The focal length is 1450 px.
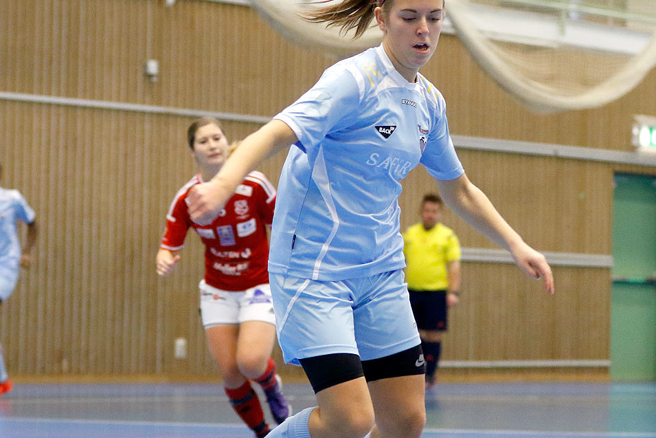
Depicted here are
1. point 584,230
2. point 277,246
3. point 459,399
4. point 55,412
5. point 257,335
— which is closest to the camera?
point 277,246

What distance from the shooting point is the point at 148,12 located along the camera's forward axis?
56.7 feet

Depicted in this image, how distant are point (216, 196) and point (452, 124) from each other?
55.6 feet

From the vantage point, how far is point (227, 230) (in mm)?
7933

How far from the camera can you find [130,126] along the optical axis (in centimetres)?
1713

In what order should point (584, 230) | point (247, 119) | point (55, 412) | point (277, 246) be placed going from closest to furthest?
point (277, 246)
point (55, 412)
point (247, 119)
point (584, 230)

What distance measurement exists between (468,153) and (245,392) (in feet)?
43.6

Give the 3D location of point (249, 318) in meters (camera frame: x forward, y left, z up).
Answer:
(7.76, 0.42, -0.53)

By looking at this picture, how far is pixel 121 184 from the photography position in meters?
17.1

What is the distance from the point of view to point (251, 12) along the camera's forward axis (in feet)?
59.9

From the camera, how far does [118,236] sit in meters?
17.1

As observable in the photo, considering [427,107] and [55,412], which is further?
[55,412]

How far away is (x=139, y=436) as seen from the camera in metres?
9.31

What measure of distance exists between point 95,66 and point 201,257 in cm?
276

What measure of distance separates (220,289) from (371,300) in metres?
3.68

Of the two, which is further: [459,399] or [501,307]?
[501,307]

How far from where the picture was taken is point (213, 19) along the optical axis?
17879 millimetres

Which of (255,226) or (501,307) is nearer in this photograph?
(255,226)

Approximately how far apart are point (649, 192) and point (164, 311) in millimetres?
9310

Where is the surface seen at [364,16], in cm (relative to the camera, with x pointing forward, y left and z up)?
(451, -11, 63)

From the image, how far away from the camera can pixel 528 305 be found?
850 inches

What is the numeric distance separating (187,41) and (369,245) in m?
13.7

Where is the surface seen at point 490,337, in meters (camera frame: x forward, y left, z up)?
(20.97, -2.36, -1.72)
